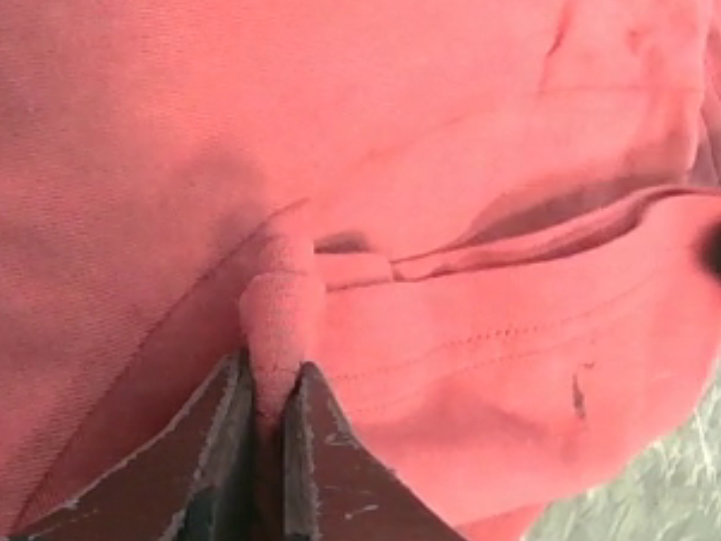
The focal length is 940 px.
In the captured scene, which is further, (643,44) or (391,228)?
(643,44)

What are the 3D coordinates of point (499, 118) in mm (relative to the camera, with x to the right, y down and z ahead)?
(30, -33, 208)

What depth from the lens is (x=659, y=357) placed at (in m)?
0.240

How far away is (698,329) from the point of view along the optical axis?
24.5 cm

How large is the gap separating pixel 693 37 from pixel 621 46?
0.091 ft

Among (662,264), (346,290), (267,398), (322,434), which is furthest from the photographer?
(662,264)

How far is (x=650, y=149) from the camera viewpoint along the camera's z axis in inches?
9.55

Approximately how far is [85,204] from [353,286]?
0.055 metres

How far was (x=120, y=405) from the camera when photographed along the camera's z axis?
6.09 inches

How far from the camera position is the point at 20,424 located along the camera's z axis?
147mm

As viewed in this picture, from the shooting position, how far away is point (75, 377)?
0.493 feet

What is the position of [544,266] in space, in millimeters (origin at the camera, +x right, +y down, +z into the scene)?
(40, -1, 209)

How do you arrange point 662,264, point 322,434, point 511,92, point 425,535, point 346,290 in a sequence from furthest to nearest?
point 662,264
point 511,92
point 346,290
point 322,434
point 425,535

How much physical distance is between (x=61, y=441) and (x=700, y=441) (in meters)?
0.251

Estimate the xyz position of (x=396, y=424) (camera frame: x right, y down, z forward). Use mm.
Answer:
(7, 31, 187)

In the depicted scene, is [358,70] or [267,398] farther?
[358,70]

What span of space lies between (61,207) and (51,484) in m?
0.045

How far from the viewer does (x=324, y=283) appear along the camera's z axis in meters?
0.175

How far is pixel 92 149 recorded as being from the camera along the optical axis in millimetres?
147

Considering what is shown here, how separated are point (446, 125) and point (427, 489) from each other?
75 mm

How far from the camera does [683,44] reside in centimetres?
24.6

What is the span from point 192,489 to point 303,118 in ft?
0.312

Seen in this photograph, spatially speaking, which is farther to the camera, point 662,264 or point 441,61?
point 662,264
